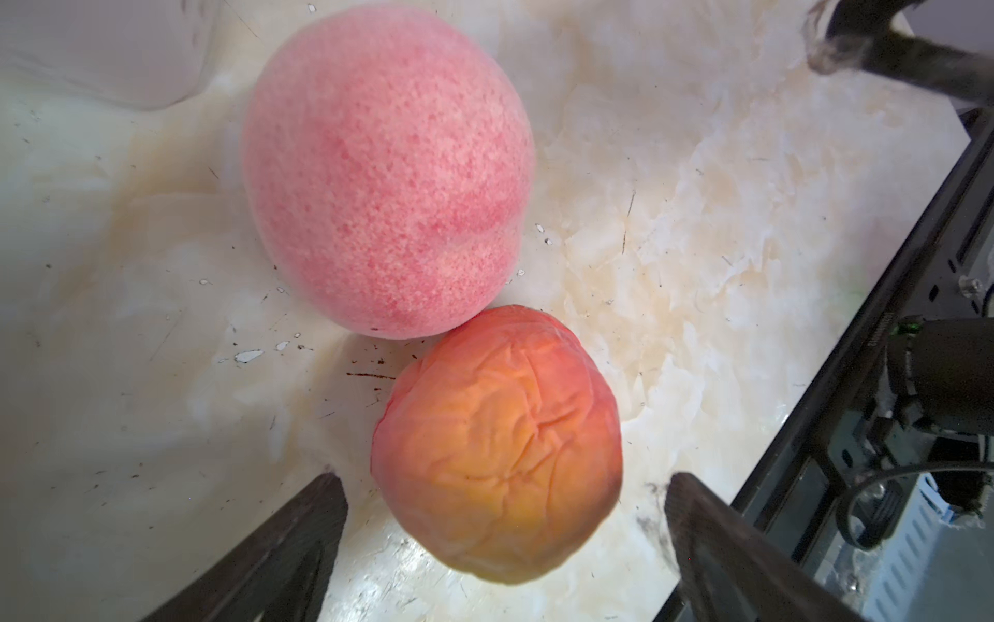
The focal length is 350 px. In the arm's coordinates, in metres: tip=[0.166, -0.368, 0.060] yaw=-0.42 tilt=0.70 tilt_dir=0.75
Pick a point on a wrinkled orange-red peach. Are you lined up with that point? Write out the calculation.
Wrinkled orange-red peach: at (500, 446)
Where the gripper would land, going straight down: (500, 496)
Offset right in the image ~ -0.006 m
Offset up in the image ~ 0.016 m
Image right, in the arm's axes = (cos(yaw), sin(yaw)) = (cos(-0.42), sin(-0.42)) = (0.913, -0.408)
Image up, in the arm's axes = (-sin(yaw), cos(yaw)) = (0.408, 0.913)
Move = offset right * image right + offset up * image up = -0.006 * (0.913, -0.408) + 0.016 * (0.408, 0.913) = (0.001, 0.017) m
Goal = tip + move = (0.166, -0.368) + (0.001, 0.017) = (0.167, -0.351) m
Distance to move = sqrt(0.001**2 + 0.017**2) = 0.017 m
Lined up (within 0.02 m)? 0.017 < 0.02, so yes
